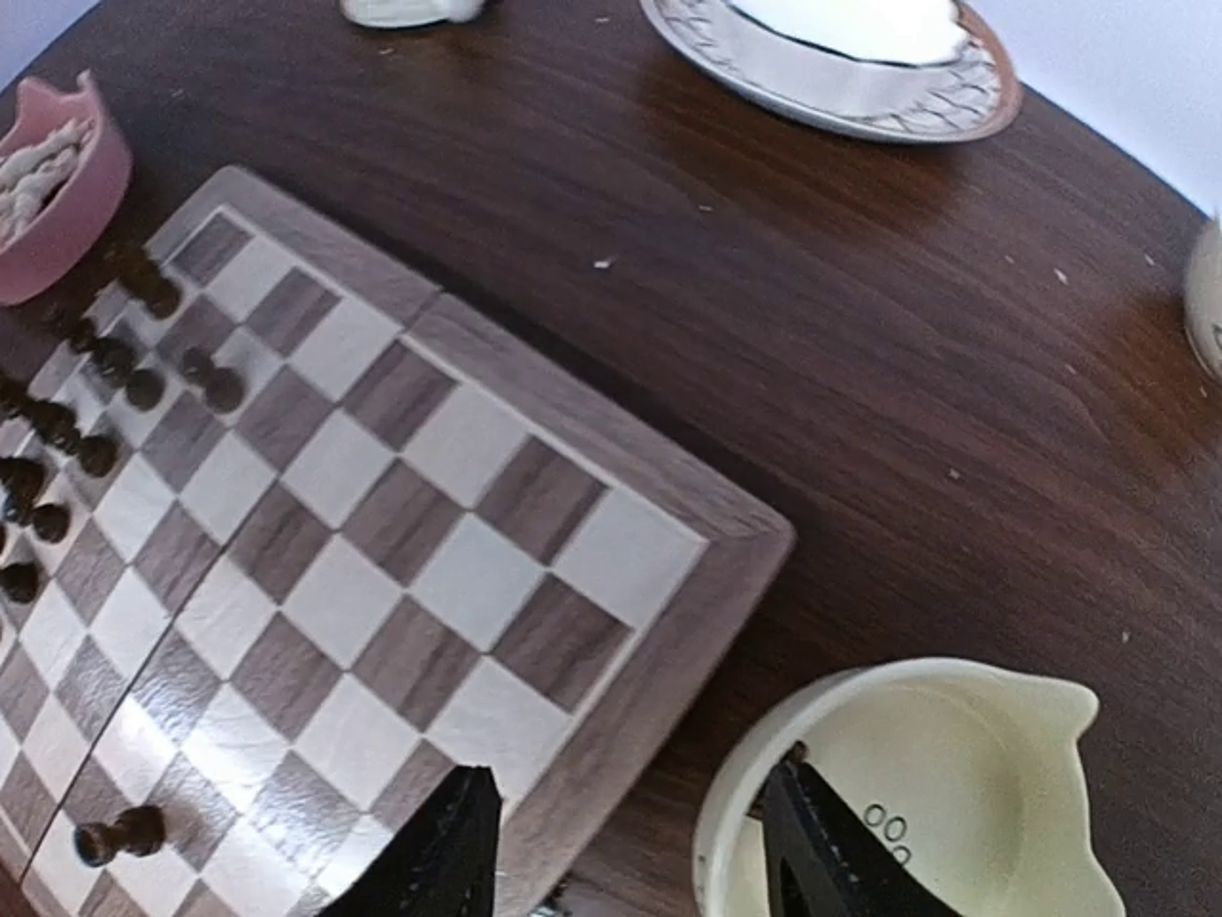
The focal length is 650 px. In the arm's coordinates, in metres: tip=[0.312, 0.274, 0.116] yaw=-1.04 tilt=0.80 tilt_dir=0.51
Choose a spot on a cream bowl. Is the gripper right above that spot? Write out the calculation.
Cream bowl: at (917, 793)
Where the gripper would land: (624, 758)
Error right in the picture ≈ 0.095 m
Error up in the picture ≈ -0.021 m
Picture right, in the arm's axes = (cos(yaw), sin(yaw)) = (cos(-1.04), sin(-1.04)) = (0.506, -0.862)
Picture up, in the arm's axes = (-sin(yaw), cos(yaw)) = (0.862, 0.506)
Move = error right × picture right + error up × picture up = 0.095 × (0.506, -0.862) + (-0.021) × (0.862, 0.506) = (0.030, -0.093) m
Target = tip + move = (0.312, 0.274) + (0.030, -0.093) = (0.342, 0.181) m
Length of the move = √(0.030² + (-0.093)²) = 0.098 m
Lined up (within 0.02 m)? 0.098 ≥ 0.02, so no
